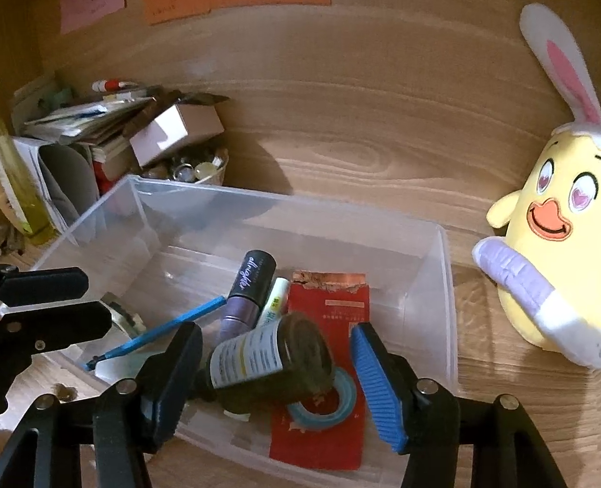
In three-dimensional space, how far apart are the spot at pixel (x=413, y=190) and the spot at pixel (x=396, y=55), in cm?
13.8 cm
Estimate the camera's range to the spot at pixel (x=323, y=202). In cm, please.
19.7 cm
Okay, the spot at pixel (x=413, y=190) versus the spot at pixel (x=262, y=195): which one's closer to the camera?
the spot at pixel (x=262, y=195)
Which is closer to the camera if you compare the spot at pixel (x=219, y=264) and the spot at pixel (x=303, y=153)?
the spot at pixel (x=219, y=264)
